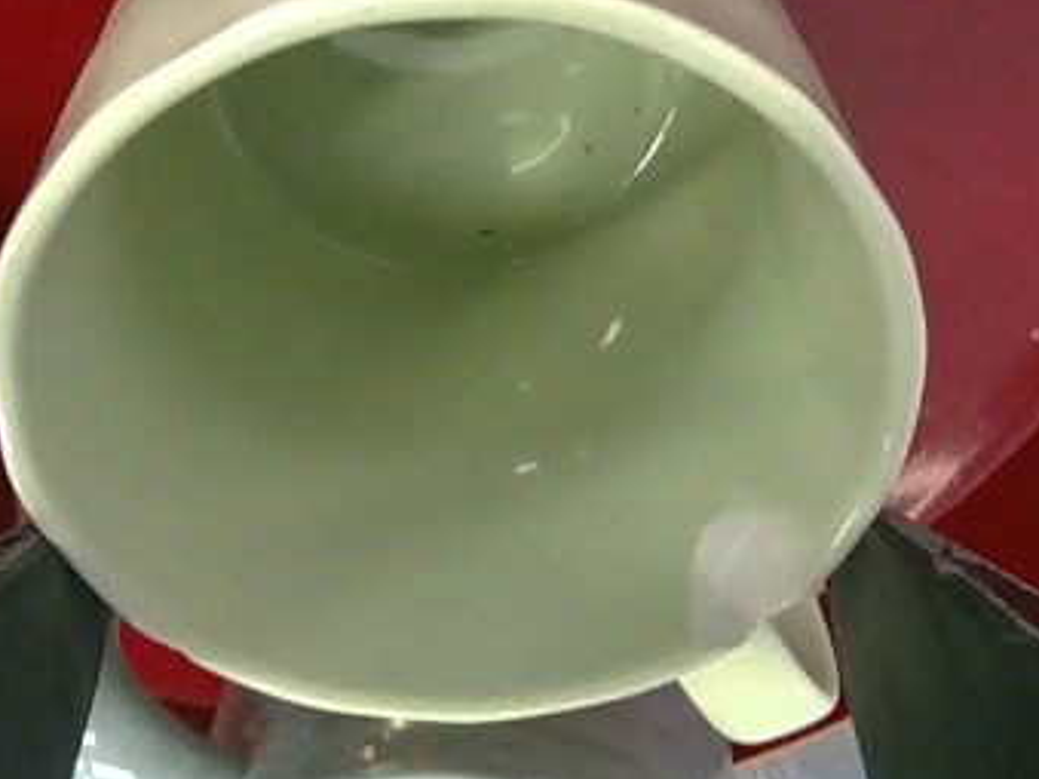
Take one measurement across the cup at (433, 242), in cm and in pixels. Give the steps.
Physical size ≈ 7.5 cm
Opposite edges: (53, 133), (916, 381)
Apparent size = √((916 - 53)² + (381 - 133)²) = 898 px
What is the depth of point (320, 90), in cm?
18.3
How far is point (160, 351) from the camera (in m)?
0.151
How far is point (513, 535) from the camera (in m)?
0.156
